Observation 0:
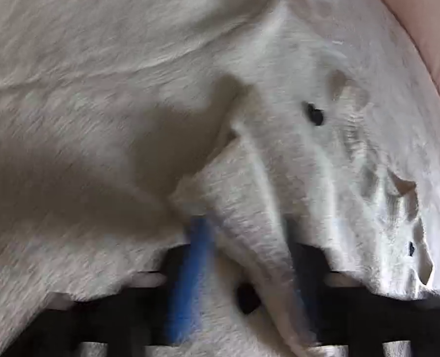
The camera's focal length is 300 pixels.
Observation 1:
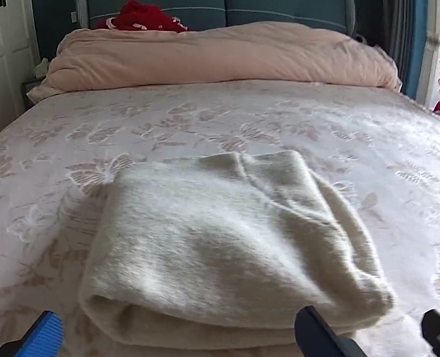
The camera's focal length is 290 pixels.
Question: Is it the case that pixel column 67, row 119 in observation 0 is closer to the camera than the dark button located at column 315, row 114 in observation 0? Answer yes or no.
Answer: yes

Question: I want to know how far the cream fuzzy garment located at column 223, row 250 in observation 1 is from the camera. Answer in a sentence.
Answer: The camera sees the cream fuzzy garment located at column 223, row 250 in observation 1 at a depth of 19.0 centimetres.

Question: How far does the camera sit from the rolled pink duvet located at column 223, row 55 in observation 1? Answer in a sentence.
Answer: The distance from the camera to the rolled pink duvet located at column 223, row 55 in observation 1 is 102.1 centimetres.

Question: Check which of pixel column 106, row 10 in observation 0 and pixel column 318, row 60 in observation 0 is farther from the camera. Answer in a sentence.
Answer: Depth comparison of pixel column 106, row 10 in observation 0 and pixel column 318, row 60 in observation 0: the farther is pixel column 318, row 60 in observation 0.

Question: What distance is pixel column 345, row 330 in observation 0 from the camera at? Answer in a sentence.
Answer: Looking through the camera, pixel column 345, row 330 in observation 0 is about 6.6 centimetres away.

